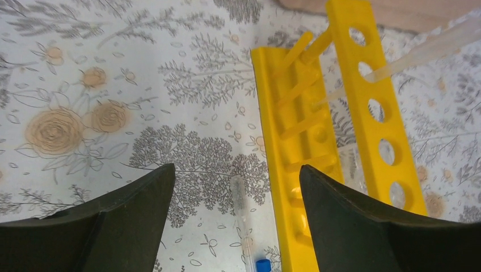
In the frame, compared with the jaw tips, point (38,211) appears lower.
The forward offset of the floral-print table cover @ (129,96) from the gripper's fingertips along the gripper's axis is 9.0 cm.
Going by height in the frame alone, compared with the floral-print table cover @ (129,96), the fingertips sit lower.
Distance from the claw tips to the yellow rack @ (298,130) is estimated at 8.4 cm.
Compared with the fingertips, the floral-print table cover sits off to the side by 10.0 cm left.
